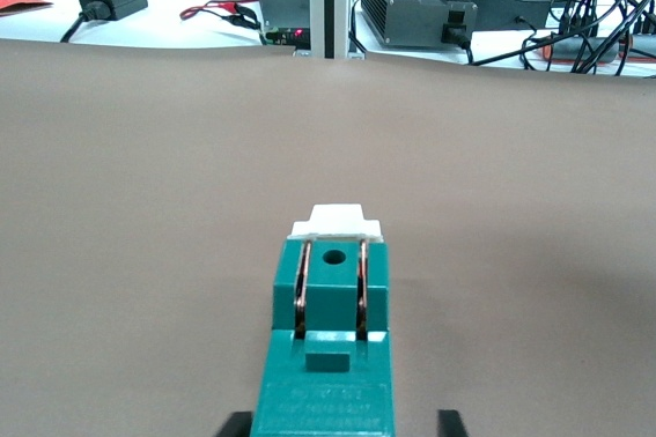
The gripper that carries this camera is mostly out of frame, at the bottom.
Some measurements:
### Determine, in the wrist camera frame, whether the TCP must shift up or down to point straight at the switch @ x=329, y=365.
up

